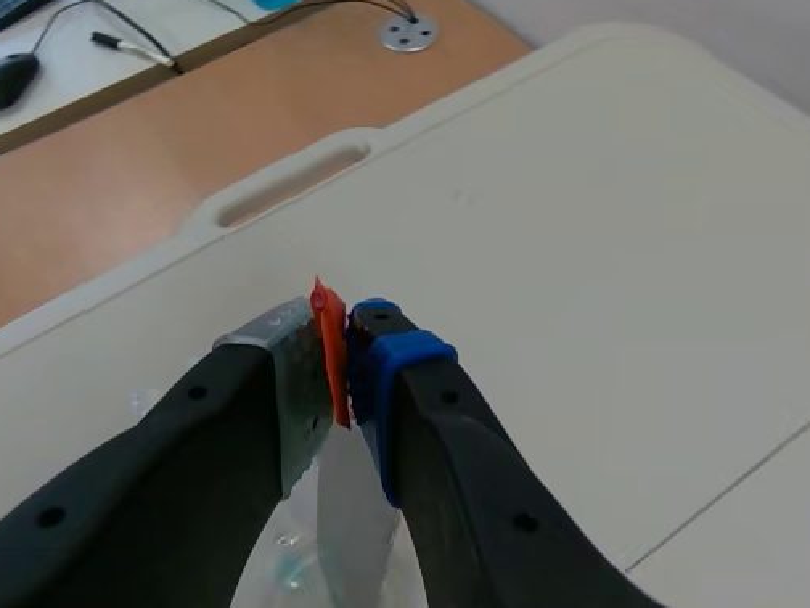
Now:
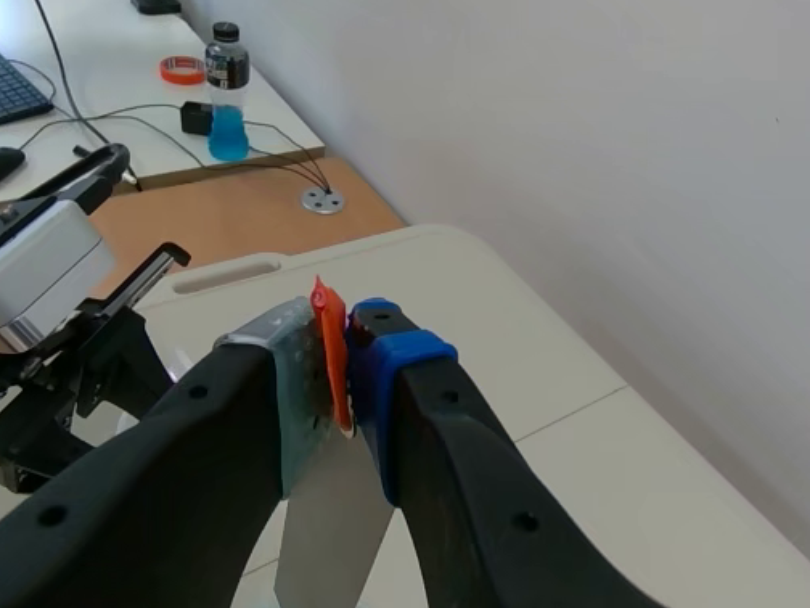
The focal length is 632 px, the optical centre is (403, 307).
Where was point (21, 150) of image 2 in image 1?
[33, 53]
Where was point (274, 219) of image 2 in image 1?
[351, 74]
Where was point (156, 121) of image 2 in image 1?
out of view
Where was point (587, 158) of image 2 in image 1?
out of view
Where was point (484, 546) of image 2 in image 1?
on the gripper
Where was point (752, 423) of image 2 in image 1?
out of view
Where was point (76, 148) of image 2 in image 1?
[94, 36]
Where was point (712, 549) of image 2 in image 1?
out of view
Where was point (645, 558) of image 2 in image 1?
out of view
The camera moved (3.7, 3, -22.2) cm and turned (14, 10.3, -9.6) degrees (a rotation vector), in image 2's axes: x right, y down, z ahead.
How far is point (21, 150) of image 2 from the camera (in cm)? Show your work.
In image 1: (33, 53)
Lens distortion: small
Corrected for the turn = (33, 53) rotated by (-14, -10.3, 9.6) degrees = (-60, 131)
Shift in x = -60 - 21 = -81 px
Pixels from centre = -60 - 403 = -463 px
Depth = (focal length × move right - pixels from centre × move ahead) / shift = (632 × 3.7 - (-463) × (-22.2)) / (-81) = (2338.4 - 10278.6) / (-81) = -7940.2 / (-81) = 98.0 cm
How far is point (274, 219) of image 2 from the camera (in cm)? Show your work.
In image 1: (351, 74)
Lens distortion: small
Corrected for the turn = (351, 74) rotated by (-14, -10.3, 9.6) degrees = (266, 219)
Shift in x = 266 - 274 = -8 px, too small to triangulate
Depth by eye ≈ 100.2 cm
